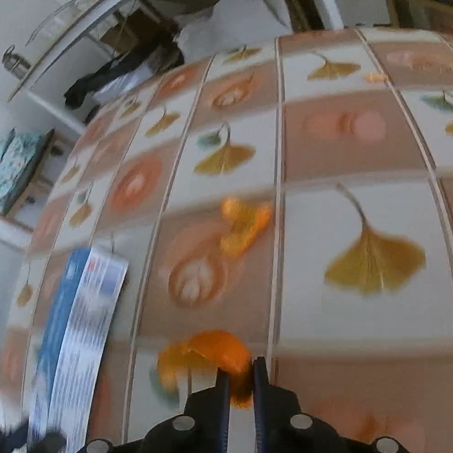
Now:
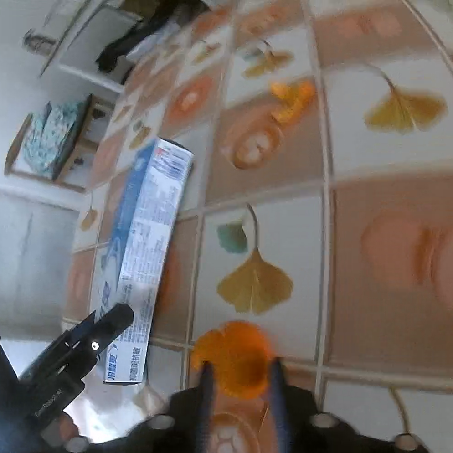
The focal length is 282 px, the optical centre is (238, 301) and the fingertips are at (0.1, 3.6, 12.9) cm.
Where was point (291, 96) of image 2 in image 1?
[245, 220]
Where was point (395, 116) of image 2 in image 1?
[361, 270]
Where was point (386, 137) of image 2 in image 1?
[346, 298]
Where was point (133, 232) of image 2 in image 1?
[63, 356]
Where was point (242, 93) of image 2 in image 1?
[190, 195]
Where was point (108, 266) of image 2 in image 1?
[38, 380]
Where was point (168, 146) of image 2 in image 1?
[101, 259]
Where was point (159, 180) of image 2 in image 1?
[90, 298]
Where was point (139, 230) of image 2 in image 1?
[68, 355]
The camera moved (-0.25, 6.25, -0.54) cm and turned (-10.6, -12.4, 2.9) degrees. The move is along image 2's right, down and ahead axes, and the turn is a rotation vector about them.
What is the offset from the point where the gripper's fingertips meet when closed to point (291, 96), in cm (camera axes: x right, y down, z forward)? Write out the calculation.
Same point in image 1: (245, 220)
Lens distortion: too large to triangulate
Depth by eye ≈ 15.3 cm
Right of the camera ≈ 3.7 cm
Down from the camera ≈ -14.1 cm
Offset = (right, down, depth) - fingertips = (3.7, -14.1, 15.3) - (0.1, 3.6, 12.9) = (3.6, -17.7, 2.4) cm
Would closing now pinch that exact spot? no
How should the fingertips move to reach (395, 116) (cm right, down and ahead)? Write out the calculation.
Same point in image 1: (361, 270)
Lens distortion: too large to triangulate
Depth by eye ≈ 11.3 cm
Right of the camera ≈ 8.7 cm
Down from the camera ≈ -10.3 cm
Offset = (right, down, depth) - fingertips = (8.7, -10.3, 11.3) - (0.1, 3.6, 12.9) = (8.6, -13.9, -1.6) cm
Would closing now pinch that exact spot? no
